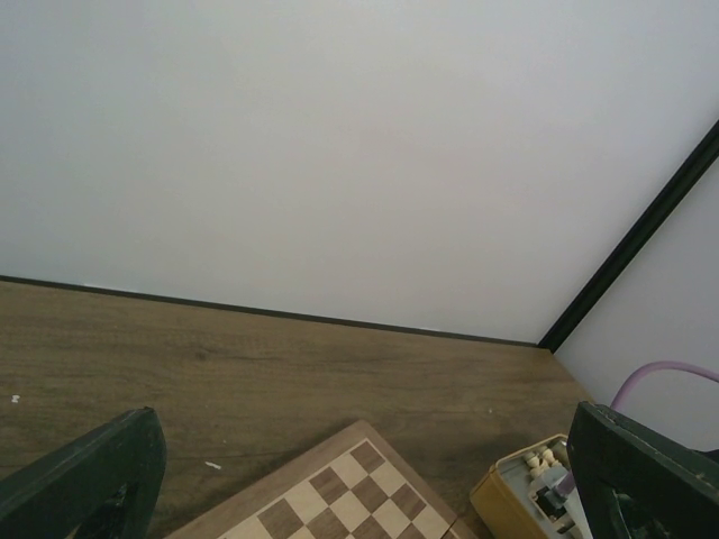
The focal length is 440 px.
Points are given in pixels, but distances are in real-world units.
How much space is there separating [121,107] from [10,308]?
9.61 inches

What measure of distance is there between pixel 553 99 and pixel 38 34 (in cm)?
62.4

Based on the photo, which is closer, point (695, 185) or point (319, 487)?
point (319, 487)

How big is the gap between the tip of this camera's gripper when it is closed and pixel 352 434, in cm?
41.7

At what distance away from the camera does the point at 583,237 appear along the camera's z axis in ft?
2.76

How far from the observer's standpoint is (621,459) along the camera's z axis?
7.6 cm

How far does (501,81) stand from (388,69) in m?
0.17

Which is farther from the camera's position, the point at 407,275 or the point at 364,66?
the point at 407,275

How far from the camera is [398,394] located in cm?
61.4

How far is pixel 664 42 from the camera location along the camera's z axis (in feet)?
2.12

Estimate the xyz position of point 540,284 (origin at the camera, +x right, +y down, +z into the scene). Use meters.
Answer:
(0.354, 0.023, 0.879)

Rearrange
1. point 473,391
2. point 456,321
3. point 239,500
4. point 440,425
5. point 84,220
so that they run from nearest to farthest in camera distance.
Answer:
point 239,500
point 84,220
point 440,425
point 473,391
point 456,321

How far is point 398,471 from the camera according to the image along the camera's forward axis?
1.539 feet

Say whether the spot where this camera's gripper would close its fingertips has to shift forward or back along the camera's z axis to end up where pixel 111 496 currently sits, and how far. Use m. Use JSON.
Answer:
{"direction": "back", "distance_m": 0.017}

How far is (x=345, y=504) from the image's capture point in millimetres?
409

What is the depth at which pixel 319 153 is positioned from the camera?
0.56m

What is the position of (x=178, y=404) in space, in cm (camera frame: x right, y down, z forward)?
(-19.2, 13.6, 45.2)

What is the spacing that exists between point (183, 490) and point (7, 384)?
0.616 ft

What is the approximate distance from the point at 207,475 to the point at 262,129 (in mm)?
378

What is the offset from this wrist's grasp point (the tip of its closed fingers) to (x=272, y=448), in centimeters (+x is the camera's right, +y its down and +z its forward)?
(-9.6, 14.8, 36.2)

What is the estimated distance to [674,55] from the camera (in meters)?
0.67

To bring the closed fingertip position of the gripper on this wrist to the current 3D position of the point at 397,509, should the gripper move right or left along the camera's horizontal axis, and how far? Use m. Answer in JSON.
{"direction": "right", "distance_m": 0.032}

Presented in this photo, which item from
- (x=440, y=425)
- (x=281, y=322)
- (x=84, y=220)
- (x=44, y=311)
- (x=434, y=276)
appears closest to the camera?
(x=44, y=311)

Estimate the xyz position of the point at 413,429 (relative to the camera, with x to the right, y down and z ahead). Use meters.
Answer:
(0.065, 0.203, 0.570)

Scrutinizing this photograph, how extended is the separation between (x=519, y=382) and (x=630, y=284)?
1.072 ft

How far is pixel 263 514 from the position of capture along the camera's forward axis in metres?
0.37

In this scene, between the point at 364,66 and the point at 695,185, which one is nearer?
the point at 364,66
